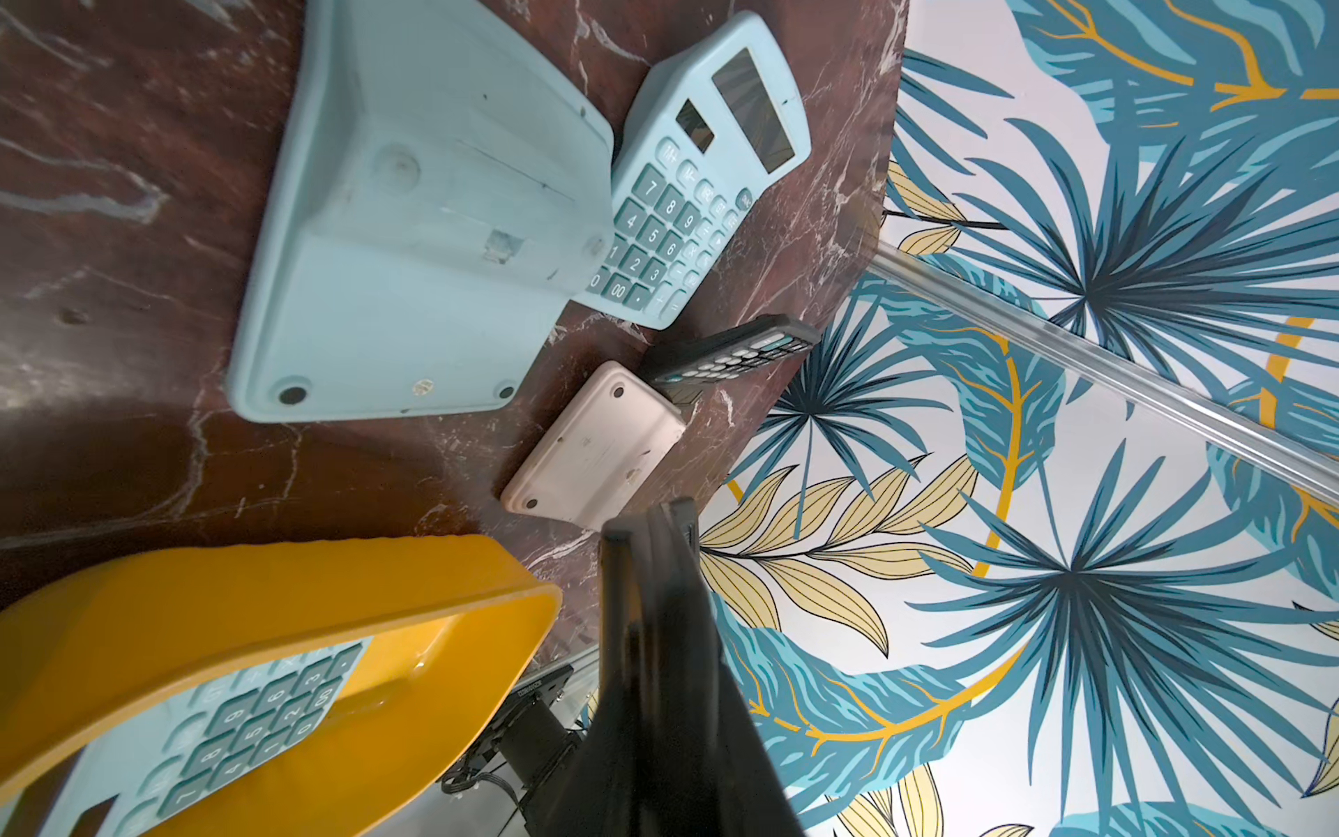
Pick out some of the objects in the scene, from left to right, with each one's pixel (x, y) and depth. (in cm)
1. light blue calculator: [160, 762]; 18.3 cm
2. yellow plastic bin: [454, 622]; 33.0 cm
3. black calculator: [680, 370]; 34.5 cm
4. light blue calculator: [715, 123]; 23.7 cm

